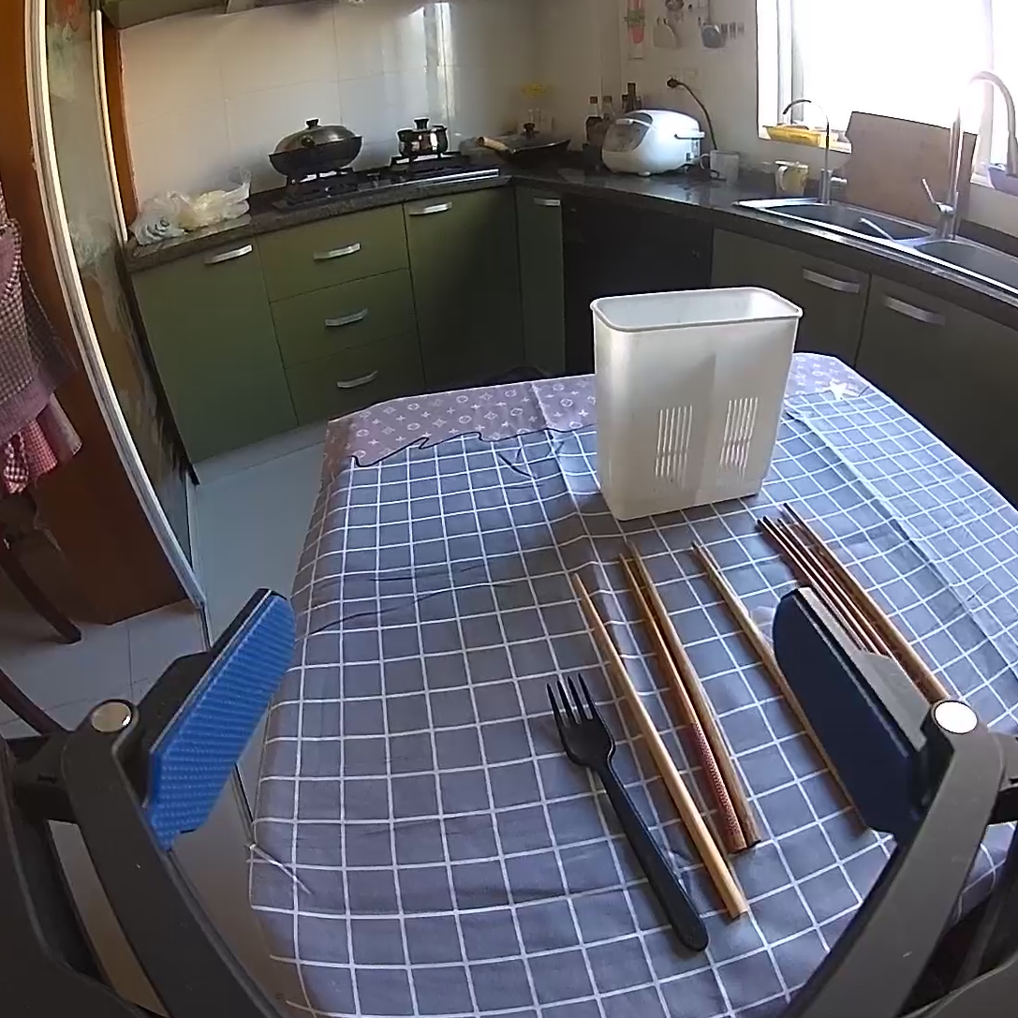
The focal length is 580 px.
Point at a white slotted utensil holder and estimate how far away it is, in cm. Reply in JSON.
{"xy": [693, 404], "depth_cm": 38.3}
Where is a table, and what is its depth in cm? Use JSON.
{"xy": [426, 535], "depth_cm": 43.1}
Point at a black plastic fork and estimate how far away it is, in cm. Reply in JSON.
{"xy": [627, 816], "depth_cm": 23.5}
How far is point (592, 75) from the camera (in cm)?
193.1
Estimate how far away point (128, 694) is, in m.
1.006
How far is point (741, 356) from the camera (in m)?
0.368
